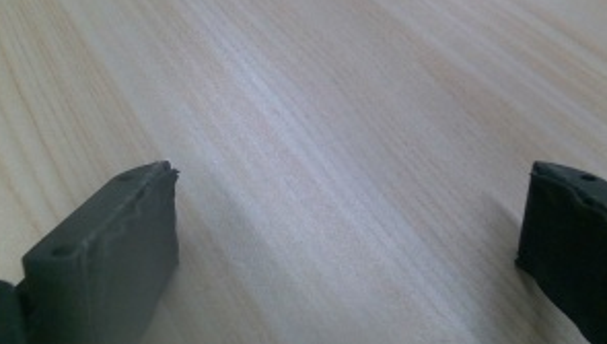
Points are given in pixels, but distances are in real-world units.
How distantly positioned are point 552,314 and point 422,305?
0.093 ft

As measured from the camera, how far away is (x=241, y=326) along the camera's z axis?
0.321 ft

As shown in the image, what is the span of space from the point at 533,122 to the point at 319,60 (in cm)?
6.2

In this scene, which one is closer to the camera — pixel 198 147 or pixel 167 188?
pixel 167 188

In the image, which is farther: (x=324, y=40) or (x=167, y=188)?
(x=324, y=40)

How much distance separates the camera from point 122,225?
0.07 m

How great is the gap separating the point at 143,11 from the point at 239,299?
0.10 meters

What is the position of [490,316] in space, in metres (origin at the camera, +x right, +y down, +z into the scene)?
(0.041, 0.031, 0.098)

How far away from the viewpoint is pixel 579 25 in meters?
0.14

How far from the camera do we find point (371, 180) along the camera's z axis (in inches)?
4.46

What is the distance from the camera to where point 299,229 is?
4.23 inches

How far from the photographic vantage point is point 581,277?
0.07m

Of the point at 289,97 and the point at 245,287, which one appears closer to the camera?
the point at 245,287

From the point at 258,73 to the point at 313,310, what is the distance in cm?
6.8

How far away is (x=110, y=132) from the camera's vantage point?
12.1 cm

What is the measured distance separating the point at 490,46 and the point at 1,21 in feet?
0.50

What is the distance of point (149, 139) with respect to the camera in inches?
4.71

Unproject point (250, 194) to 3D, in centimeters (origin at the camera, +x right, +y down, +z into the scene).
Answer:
(-1.3, 0.6, 11.2)

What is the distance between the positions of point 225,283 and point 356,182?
0.131 ft

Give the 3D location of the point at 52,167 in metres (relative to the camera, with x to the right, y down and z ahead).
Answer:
(-0.065, -0.001, 0.116)

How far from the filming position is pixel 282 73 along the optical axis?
0.423 feet
